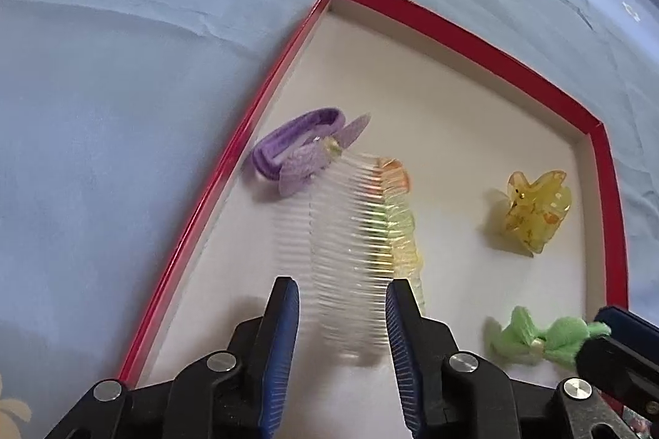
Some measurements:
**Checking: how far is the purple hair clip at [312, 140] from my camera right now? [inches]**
Looks like 6.0 in.

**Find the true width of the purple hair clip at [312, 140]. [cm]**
Roughly 2.3 cm.

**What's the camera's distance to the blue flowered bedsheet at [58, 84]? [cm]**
It's roughly 14.3 cm from the lens.

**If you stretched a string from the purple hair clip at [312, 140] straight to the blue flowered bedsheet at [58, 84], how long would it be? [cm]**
Roughly 12.8 cm in a straight line.

